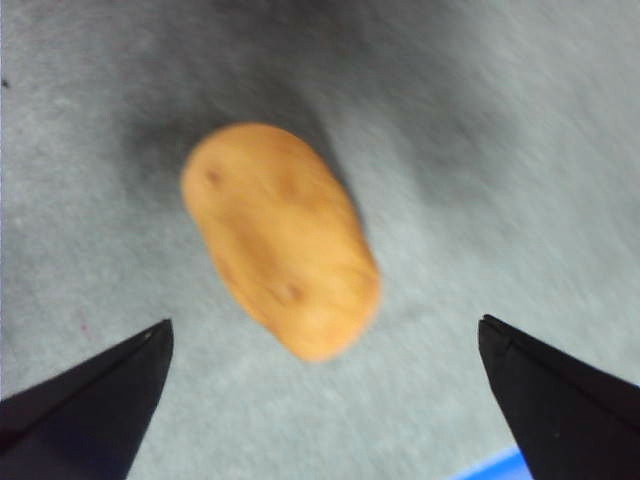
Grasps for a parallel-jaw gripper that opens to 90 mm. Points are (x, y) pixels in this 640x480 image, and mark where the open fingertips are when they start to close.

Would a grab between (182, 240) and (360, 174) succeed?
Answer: Yes

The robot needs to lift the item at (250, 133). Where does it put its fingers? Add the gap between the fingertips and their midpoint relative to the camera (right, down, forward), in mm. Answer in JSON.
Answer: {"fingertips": [[194, 278], [377, 198]], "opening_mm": 79, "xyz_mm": [-17, -1, 181]}

